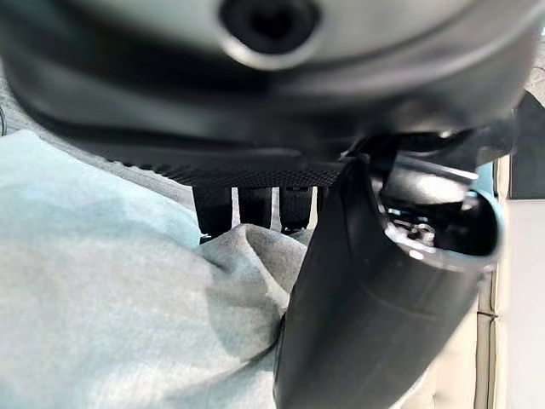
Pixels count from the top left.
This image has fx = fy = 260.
Farther one, the spot at (414, 377) or the spot at (473, 205)?
Answer: The spot at (414, 377) is deeper.
Farther one, the spot at (292, 169) or the spot at (115, 39)?
Answer: The spot at (292, 169) is deeper.
How far away from the viewer does the spot at (323, 72) sit?
Answer: It's roughly 0.055m from the lens.
